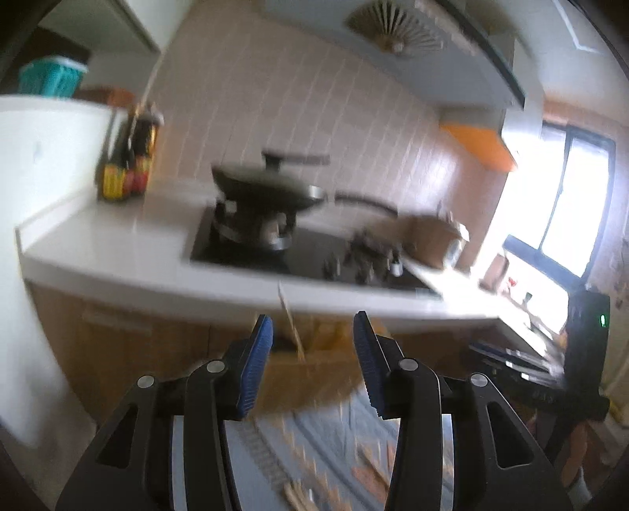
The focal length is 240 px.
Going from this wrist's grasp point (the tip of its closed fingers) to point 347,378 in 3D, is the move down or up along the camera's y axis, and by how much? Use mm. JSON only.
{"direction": "down", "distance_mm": 126}

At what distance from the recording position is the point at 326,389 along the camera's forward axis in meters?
0.300

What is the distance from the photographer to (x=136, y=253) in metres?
0.337

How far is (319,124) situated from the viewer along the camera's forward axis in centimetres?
80.9

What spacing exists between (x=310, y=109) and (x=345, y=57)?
28.5 centimetres

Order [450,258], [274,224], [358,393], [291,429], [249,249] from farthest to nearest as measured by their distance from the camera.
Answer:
[450,258]
[274,224]
[249,249]
[358,393]
[291,429]

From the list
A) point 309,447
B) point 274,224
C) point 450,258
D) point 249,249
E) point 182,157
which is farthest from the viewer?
point 450,258

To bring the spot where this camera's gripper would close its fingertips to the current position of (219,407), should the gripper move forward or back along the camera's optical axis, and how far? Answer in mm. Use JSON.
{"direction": "back", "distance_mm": 69}

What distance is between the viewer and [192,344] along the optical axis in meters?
0.369

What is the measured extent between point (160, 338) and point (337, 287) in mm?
359

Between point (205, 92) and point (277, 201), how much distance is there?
1.792 feet

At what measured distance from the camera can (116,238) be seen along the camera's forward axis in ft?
1.134

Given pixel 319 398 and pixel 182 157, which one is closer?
pixel 319 398

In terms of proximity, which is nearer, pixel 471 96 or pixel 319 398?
pixel 319 398

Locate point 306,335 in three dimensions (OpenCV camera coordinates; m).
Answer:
(-0.011, 0.102, 0.323)

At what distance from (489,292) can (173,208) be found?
150.8cm

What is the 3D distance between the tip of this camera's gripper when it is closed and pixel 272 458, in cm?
24.8

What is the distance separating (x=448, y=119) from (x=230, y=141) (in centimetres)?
100.2

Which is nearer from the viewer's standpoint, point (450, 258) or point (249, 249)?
point (249, 249)

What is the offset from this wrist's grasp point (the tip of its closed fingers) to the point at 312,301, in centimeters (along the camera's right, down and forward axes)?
(-0.3, 3.6, 29.0)

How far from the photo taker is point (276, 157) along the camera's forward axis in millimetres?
565

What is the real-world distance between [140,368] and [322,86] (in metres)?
1.019

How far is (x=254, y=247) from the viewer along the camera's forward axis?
0.541 m

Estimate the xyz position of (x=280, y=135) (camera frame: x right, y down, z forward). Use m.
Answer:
(-0.120, -0.452, 0.783)

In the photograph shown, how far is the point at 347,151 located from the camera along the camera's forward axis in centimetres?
89.4

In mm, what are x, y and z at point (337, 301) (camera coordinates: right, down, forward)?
(43, 77, 452)

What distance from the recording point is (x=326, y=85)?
0.739m
